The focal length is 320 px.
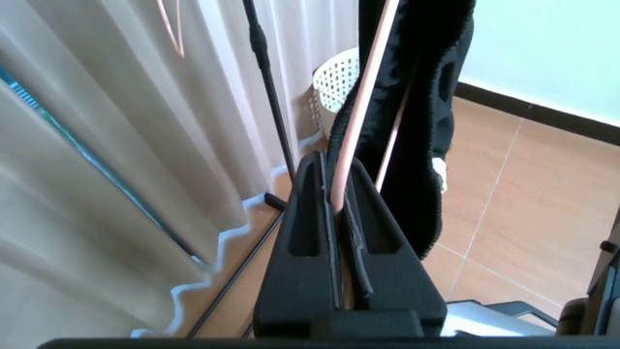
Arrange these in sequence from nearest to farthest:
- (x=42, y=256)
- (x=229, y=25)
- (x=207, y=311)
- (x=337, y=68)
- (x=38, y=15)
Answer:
(x=38, y=15), (x=42, y=256), (x=229, y=25), (x=207, y=311), (x=337, y=68)

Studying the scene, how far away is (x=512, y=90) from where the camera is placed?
140.2 centimetres

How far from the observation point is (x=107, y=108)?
695mm

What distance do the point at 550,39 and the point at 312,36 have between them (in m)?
0.893

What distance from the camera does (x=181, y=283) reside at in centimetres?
116.4

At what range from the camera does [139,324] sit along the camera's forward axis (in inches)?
40.43

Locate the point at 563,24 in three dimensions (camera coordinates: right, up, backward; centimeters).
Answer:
(91.6, 53.6, -111.8)

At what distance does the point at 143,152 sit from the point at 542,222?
53.09 inches

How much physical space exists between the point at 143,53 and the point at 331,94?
0.928 meters

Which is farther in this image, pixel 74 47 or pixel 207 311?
pixel 207 311

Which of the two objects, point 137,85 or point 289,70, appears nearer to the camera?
point 137,85

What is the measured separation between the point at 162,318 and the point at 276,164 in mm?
734

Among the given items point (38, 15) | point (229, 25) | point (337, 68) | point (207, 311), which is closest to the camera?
point (38, 15)

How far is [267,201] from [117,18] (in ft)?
2.887

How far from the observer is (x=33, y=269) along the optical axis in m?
0.692

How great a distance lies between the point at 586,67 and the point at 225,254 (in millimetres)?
1549

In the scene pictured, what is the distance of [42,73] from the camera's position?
1.826 feet

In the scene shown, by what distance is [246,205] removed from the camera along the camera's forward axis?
1366 mm

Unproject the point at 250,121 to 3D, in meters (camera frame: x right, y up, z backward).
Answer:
(-0.188, 0.180, -1.061)

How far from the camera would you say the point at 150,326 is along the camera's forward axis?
3.447 feet

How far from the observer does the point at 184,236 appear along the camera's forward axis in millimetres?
1011

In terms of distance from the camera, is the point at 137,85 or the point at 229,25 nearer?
the point at 137,85

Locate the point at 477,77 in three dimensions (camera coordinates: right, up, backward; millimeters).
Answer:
(799, 459, -1470)
